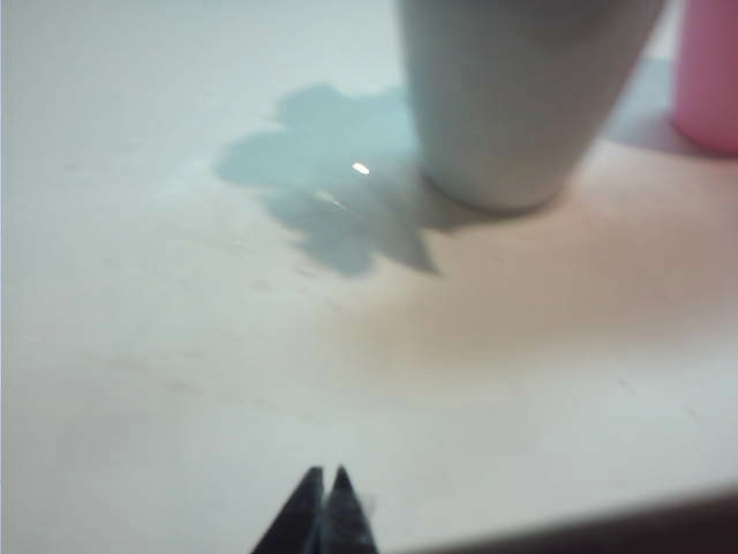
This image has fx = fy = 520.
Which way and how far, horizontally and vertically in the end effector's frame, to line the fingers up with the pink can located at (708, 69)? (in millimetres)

201mm to the right / 37mm up

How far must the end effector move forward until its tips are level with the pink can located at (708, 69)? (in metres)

0.268m

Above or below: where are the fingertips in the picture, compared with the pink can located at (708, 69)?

Below

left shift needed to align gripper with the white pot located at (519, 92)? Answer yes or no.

No

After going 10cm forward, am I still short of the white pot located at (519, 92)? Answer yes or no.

Yes

